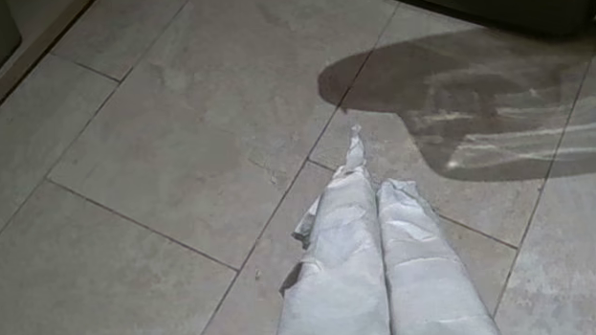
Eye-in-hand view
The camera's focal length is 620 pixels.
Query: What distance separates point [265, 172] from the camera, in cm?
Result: 94.6
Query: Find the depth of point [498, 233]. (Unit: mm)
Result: 882
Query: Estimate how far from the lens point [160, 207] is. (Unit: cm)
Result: 91.9
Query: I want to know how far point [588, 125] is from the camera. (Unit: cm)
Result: 97.5
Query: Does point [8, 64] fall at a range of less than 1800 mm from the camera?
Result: Yep
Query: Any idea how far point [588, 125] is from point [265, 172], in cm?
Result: 51.3
